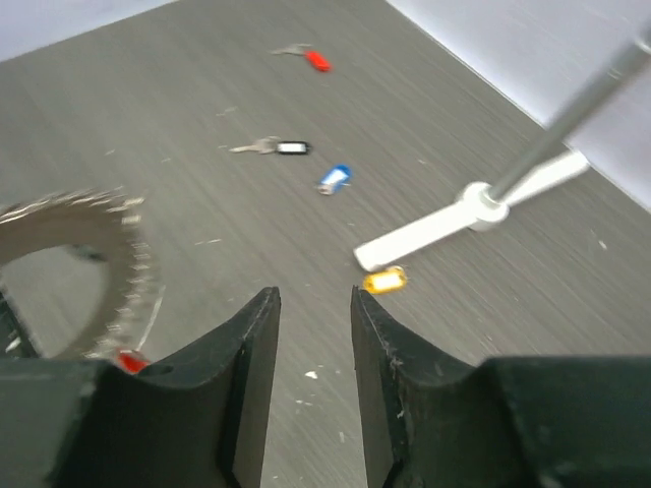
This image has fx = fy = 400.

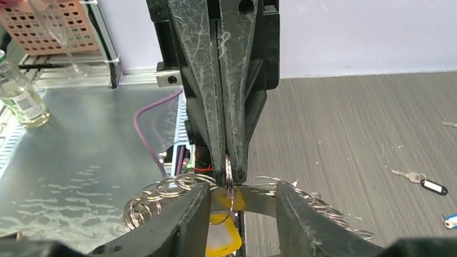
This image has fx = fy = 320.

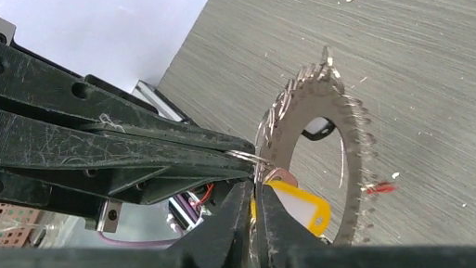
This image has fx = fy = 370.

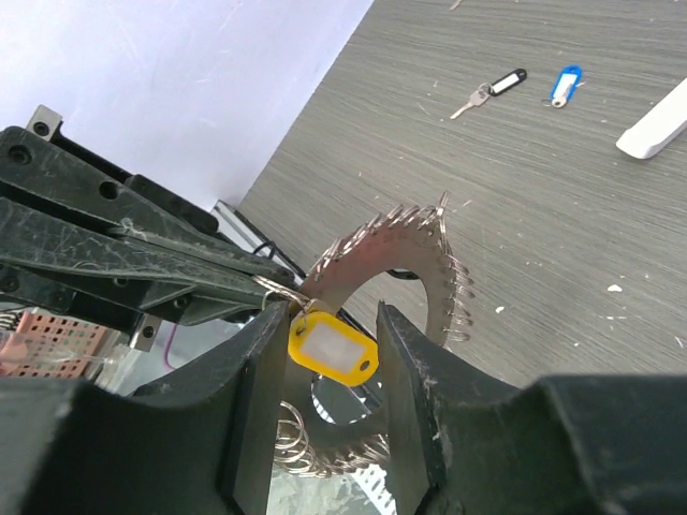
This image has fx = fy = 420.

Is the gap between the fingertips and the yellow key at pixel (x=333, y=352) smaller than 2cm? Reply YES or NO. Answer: NO
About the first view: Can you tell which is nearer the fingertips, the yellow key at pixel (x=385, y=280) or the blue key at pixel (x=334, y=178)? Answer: the yellow key
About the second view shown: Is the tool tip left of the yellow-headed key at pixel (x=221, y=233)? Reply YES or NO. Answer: NO
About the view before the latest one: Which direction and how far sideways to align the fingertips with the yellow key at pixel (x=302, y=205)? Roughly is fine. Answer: right 2cm
